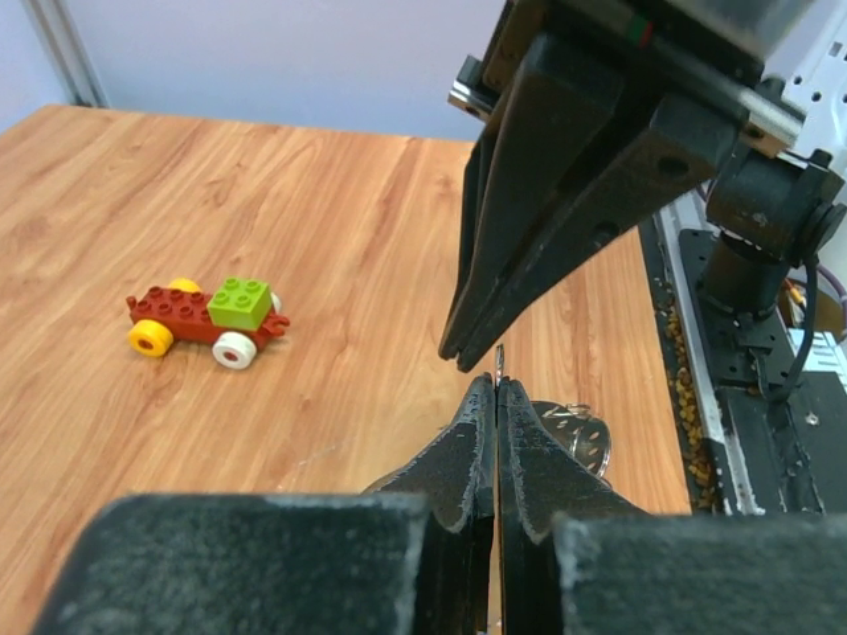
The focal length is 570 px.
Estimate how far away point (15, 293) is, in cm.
45.4
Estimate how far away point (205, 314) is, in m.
0.41
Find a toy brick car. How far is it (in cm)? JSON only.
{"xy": [230, 318], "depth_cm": 39.8}
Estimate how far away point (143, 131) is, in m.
0.65
